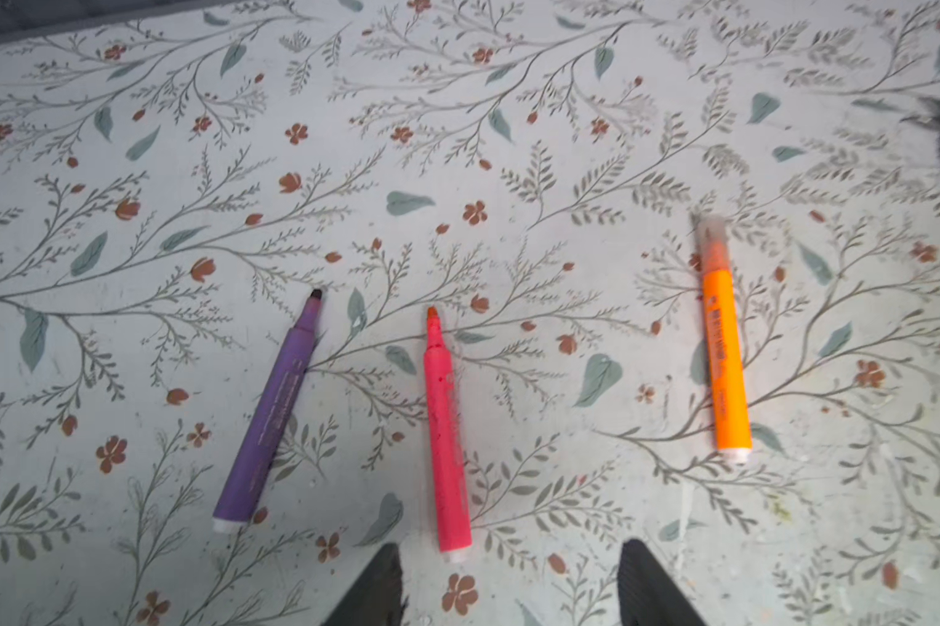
Which way in the onboard image, up or down, gets the tool pointing at the translucent cap? Answer: Up
How far does the hand need to go straight ahead to be even with the purple pen seen at (x=270, y=406)? Answer: About 11.5 centimetres
In a straight line, how far is the red-pink pen seen at (x=445, y=430) from the fingertips? Answer: About 11.9 centimetres
How far forward until the jaws are level with the translucent cap? Answer: About 18.1 centimetres
How far forward must the end effector still travel before its fingertips draw level with the orange pen seen at (x=726, y=353)? Answer: About 12.8 centimetres
What lateral offset separates the orange pen seen at (x=726, y=353) from the gripper's fingertips? Answer: 11.7 centimetres to the right
